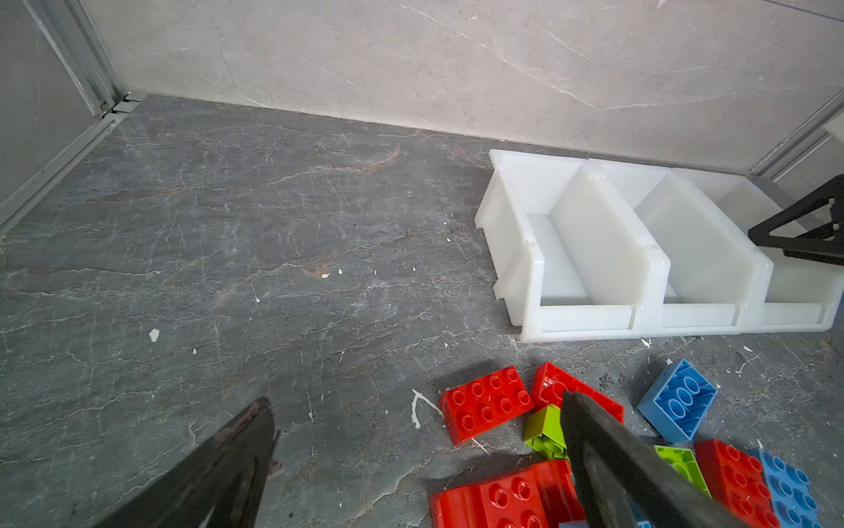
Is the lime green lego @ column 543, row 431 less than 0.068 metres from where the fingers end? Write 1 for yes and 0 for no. 0
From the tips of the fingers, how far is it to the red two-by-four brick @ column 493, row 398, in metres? Approx. 0.146 metres.
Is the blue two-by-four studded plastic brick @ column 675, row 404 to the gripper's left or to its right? Right.
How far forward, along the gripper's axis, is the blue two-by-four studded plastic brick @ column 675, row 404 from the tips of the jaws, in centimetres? Approx. 10.1 centimetres.
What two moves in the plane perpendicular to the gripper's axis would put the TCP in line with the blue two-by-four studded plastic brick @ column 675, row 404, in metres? Right by 0.212 metres and down by 0.128 metres.
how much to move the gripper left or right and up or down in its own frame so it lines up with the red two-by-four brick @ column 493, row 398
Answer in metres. Right by 0.055 metres and down by 0.102 metres.
